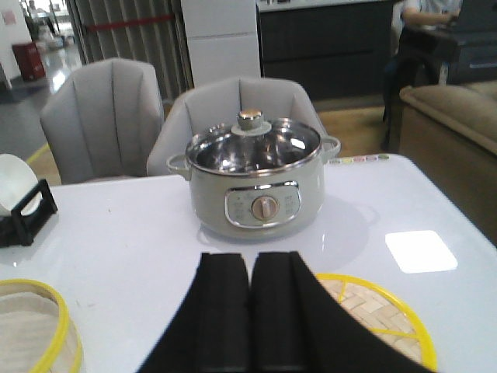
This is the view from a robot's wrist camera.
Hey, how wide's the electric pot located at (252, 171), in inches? Best guess: 9.8 inches.
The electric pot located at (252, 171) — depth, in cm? 57.7 centimetres from the camera.
